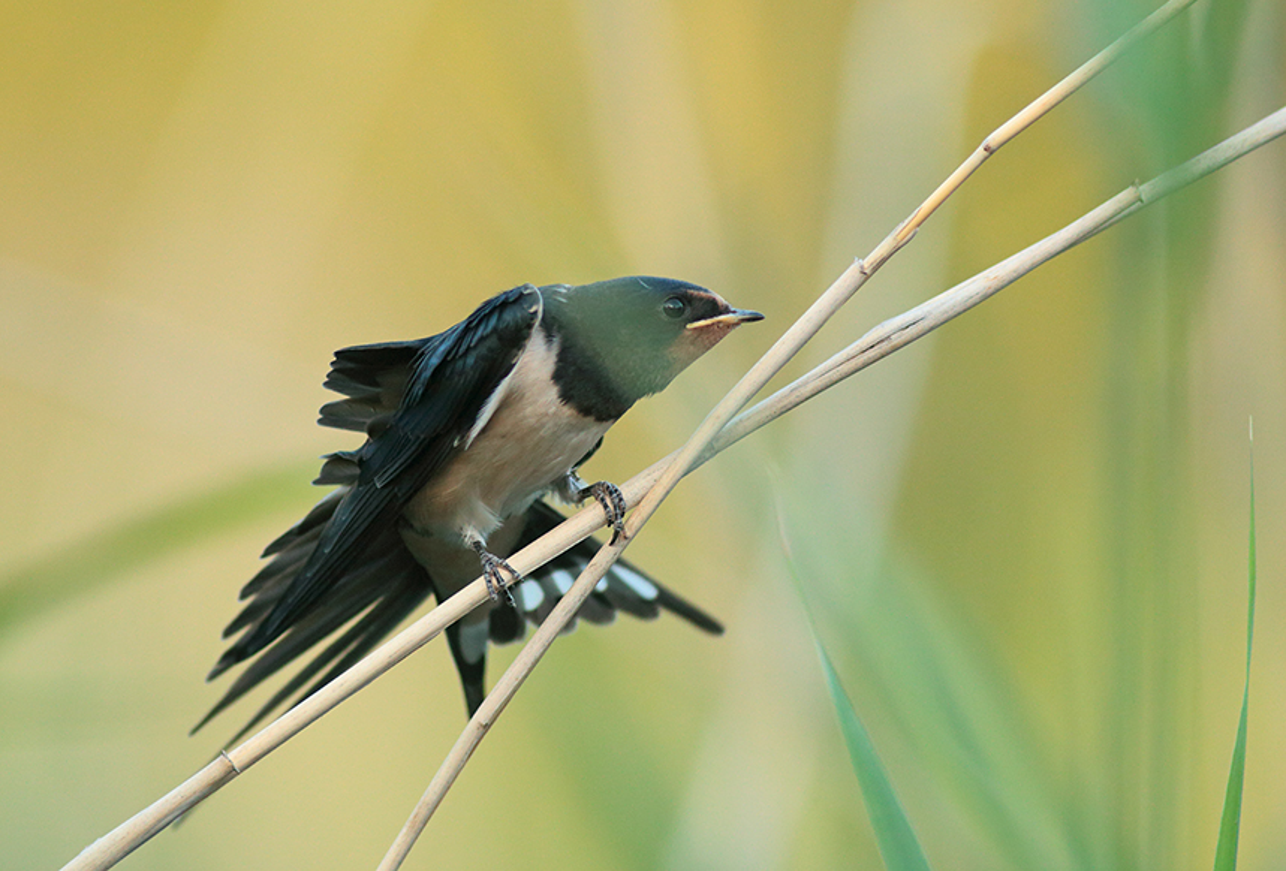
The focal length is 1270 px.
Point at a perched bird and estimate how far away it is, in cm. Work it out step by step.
Location: (467, 479)
Edge pixels: (193, 731), (683, 282)
Span in pixels = sqrt((683 - 193)^2 + (731 - 282)^2) = 665 px
Actual span ≈ 12.5 cm
Distance = focal length * actual span / span in pixels = 1270 * 12.5 / 665 = 23.9 cm
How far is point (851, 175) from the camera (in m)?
0.256
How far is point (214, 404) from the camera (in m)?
0.257
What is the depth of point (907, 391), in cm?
23.5
